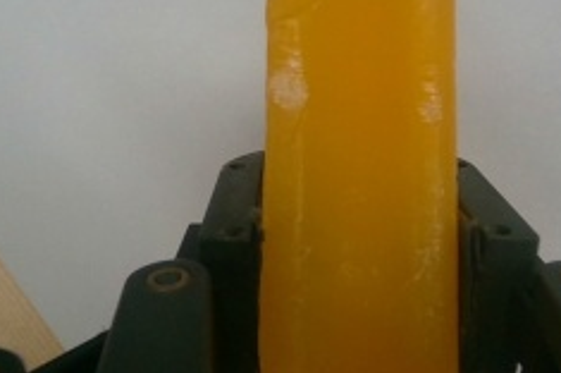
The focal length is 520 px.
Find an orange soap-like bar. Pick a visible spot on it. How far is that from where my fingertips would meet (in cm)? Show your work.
Where the fingertips would meet: at (341, 195), depth ~ 11.2 cm
Orange soap-like bar: at (359, 321), depth ~ 7.9 cm
Forward = object depth - fingertip depth = 7.9 - 11.2 = -3.3 cm
Right of the fingertips ~ 0.0 cm
Down from the fingertips ~ 1.7 cm
Total distance = sqrt(forward**2 + right**2 + down**2) = sqrt((-3.3)**2 + 0.0**2 + 1.7**2) = 3.7 cm
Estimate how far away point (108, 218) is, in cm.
18.6
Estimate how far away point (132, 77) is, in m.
0.197
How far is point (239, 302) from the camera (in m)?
0.078
